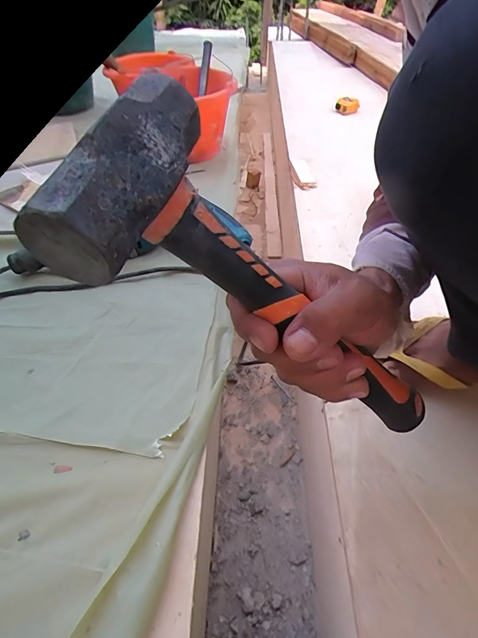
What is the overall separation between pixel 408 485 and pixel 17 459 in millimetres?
424

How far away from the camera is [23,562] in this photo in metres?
0.330

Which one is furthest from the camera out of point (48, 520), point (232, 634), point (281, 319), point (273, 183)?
point (273, 183)

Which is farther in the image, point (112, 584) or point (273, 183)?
point (273, 183)

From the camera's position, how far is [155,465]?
0.384 m

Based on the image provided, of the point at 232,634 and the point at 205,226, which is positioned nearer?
the point at 205,226

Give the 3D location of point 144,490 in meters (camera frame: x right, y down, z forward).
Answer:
(-0.096, 0.173, 0.361)

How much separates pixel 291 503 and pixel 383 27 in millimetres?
2567

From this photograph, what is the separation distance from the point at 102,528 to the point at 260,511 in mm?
318

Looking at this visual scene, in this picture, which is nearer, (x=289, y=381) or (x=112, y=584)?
(x=289, y=381)

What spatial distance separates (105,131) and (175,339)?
1.288 ft

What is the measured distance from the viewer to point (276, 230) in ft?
3.844

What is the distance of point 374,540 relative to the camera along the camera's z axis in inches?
13.33

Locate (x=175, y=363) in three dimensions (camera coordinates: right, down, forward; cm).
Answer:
(-8.6, 6.1, 48.1)

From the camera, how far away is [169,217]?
15.1 centimetres

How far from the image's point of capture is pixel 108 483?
37.6cm

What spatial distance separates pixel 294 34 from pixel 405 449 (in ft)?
8.619

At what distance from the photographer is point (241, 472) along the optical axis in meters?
0.634

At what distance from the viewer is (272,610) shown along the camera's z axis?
0.496 metres

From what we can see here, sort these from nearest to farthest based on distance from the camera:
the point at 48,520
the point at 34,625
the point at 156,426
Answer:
1. the point at 34,625
2. the point at 48,520
3. the point at 156,426

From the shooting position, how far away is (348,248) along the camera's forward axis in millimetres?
670

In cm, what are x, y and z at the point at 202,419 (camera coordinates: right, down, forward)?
(-4.2, 11.6, 41.0)
